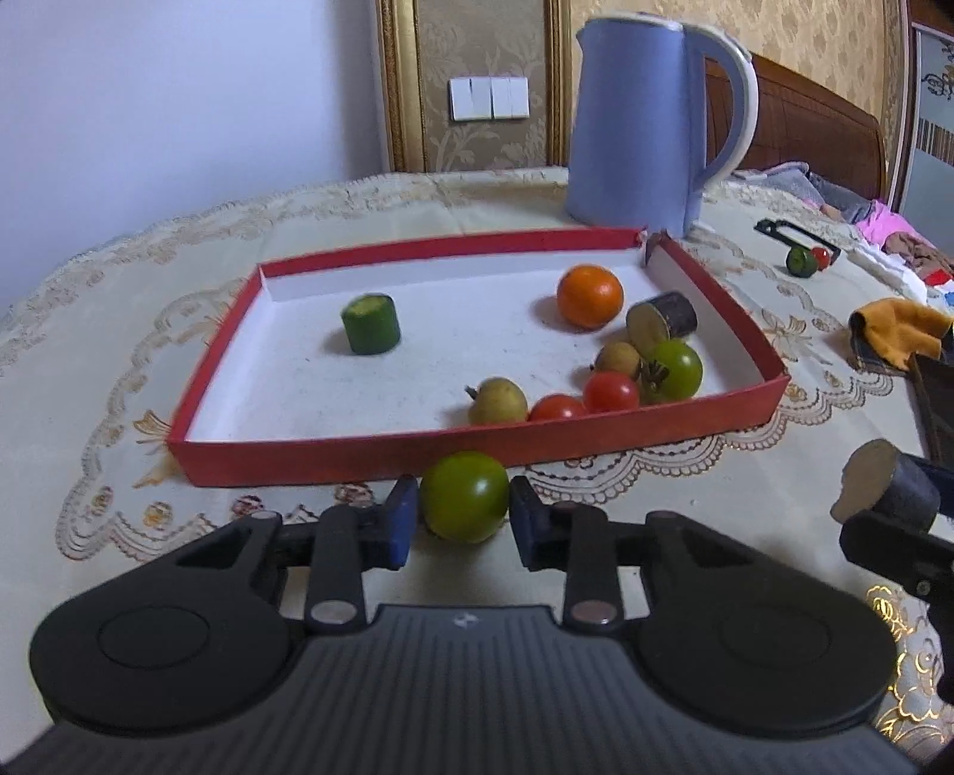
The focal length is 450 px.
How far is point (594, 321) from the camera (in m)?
0.27
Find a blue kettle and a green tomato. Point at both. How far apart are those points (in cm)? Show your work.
Blue kettle: pixel (637, 143), depth ~ 35.8 cm
Green tomato: pixel (465, 490), depth ~ 15.7 cm
Difference across the image ~ 30.9 cm
Depth difference = 35.8 - 15.7 = 20.1 cm
Distance = sqrt(difference across the image**2 + depth difference**2) = sqrt(30.9**2 + 20.1**2) = 36.9 cm
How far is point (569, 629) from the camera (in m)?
0.06
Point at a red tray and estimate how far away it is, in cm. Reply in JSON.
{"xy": [276, 405], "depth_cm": 23.7}
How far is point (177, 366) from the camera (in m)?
0.27
